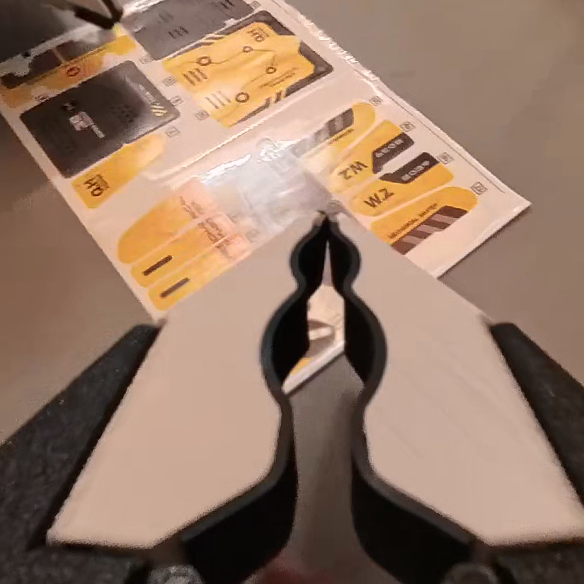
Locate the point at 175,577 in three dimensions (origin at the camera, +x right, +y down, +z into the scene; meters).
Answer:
(-0.012, 0.030, 0.062)

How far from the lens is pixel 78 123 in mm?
231

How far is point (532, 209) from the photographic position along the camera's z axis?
19.8cm

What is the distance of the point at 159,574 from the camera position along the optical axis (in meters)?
0.06

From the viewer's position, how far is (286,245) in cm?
12.0

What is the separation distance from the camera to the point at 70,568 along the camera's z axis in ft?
0.21

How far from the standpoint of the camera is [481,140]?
0.702 feet

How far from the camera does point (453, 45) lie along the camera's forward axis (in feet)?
0.78

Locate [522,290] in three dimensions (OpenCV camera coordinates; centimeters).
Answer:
(7.8, -0.1, 18.4)

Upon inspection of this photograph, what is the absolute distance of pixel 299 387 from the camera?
17.6cm

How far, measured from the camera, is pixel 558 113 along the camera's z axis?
217 millimetres
